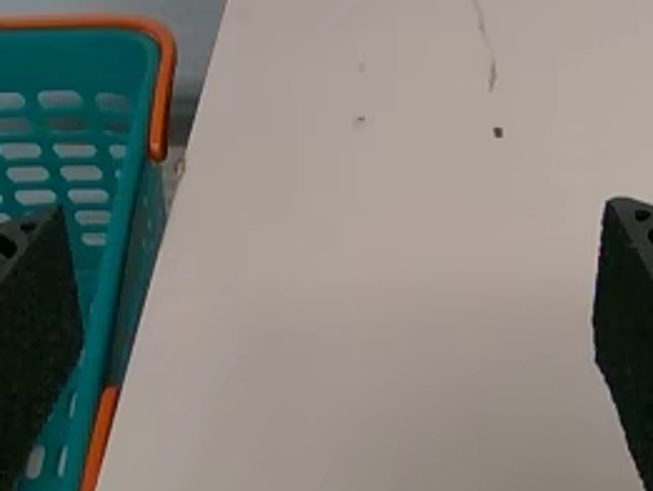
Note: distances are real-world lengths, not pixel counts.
The segment joining point (579, 51) and point (278, 432) has a length of 22.6 cm.
From the camera's viewpoint, the closer of point (514, 294) and point (579, 51) is point (514, 294).
Along the camera's viewing axis, point (176, 339) is 34.8 cm out.
In camera coordinates, point (278, 432) has a depth of 32.3 cm.
The 3D distance between point (514, 294) and point (406, 156) comes to 8.0 cm.
Measured from the camera, point (364, 156) is 40.0 cm away.
